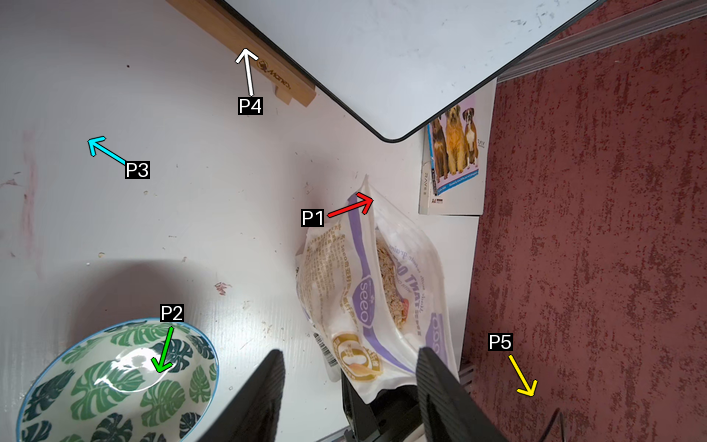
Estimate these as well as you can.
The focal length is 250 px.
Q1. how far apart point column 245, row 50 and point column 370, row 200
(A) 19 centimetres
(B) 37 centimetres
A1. (A) 19 centimetres

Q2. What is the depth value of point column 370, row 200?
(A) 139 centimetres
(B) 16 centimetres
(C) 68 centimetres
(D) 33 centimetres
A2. (B) 16 centimetres

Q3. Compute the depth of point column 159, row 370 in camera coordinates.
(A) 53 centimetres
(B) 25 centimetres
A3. (B) 25 centimetres

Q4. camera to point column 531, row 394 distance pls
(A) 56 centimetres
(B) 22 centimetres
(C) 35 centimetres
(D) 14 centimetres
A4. (A) 56 centimetres

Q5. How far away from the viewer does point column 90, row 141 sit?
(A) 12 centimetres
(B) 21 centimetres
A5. (B) 21 centimetres

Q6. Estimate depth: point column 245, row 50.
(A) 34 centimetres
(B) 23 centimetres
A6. (B) 23 centimetres

